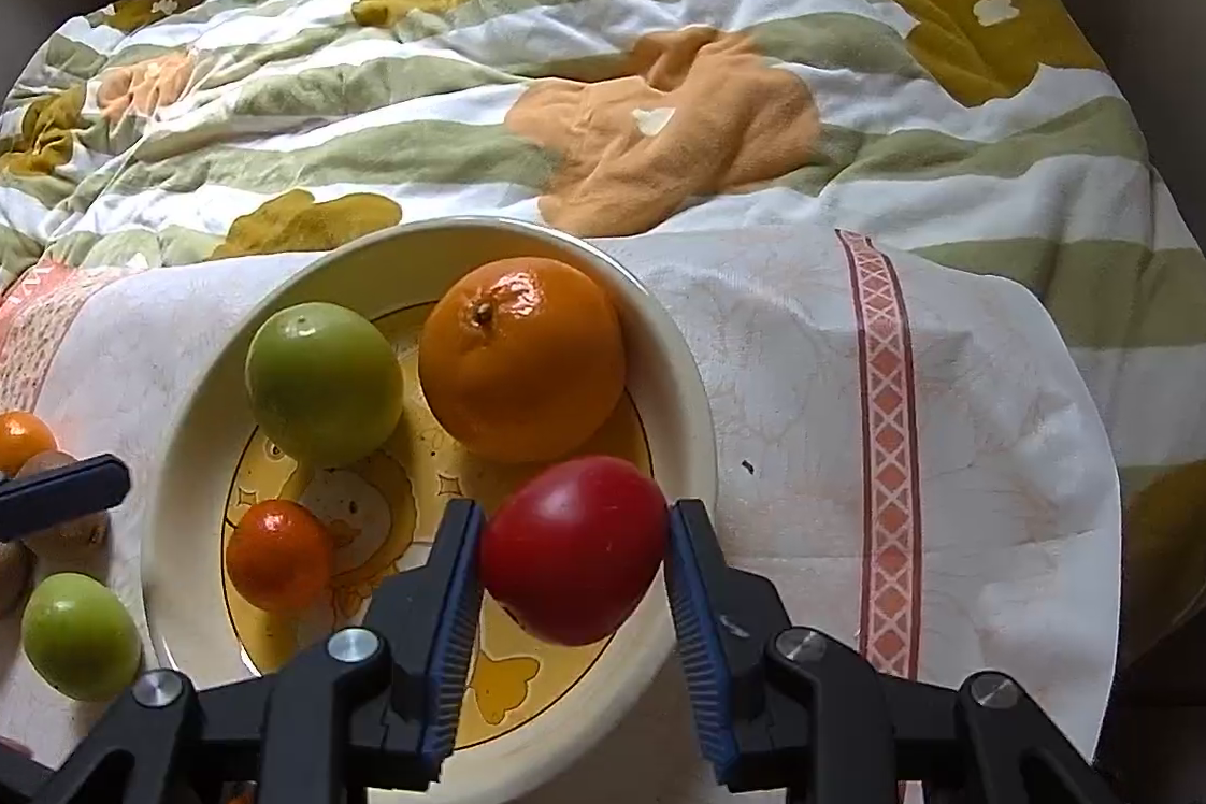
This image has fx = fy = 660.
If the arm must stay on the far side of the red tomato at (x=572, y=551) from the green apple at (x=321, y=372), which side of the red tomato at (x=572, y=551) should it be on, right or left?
right

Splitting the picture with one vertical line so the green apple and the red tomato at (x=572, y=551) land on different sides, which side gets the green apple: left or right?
left

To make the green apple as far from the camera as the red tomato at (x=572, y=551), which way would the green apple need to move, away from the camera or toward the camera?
toward the camera

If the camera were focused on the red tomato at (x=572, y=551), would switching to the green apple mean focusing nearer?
no

